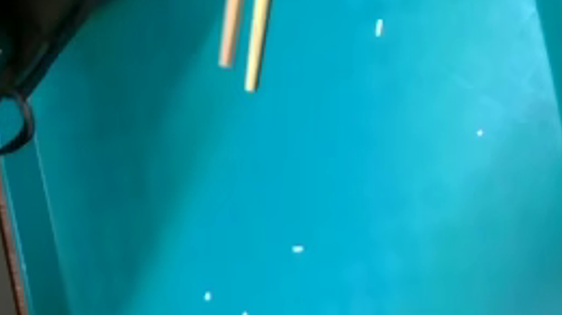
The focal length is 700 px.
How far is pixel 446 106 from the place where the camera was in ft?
0.92

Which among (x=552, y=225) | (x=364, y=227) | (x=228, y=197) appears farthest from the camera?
(x=228, y=197)

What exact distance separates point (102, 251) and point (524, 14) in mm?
241

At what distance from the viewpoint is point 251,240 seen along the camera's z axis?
33.1 centimetres

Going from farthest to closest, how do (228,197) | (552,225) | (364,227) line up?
(228,197)
(364,227)
(552,225)

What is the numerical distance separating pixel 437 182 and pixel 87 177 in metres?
0.19

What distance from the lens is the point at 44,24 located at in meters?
0.26

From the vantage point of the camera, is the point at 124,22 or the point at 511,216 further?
the point at 124,22

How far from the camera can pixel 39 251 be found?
0.39 m

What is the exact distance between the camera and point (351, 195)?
0.30m

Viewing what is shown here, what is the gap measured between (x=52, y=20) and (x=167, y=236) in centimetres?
13.6

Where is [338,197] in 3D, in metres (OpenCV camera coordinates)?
(0.026, 0.017, 0.307)

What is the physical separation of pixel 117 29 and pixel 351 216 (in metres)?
0.15

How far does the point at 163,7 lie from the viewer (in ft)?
1.11

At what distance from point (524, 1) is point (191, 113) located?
0.527 feet

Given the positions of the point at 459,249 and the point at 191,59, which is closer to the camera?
the point at 459,249

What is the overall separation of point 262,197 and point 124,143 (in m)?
0.08

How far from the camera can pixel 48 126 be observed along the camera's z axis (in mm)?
384

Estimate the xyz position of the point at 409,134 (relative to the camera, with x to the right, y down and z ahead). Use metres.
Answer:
(0.054, -0.009, 0.289)

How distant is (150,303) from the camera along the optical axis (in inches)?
14.33

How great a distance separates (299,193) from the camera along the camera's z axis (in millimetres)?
316

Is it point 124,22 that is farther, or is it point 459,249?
point 124,22

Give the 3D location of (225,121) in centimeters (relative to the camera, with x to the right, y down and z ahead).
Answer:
(-2.5, -1.7, 33.0)
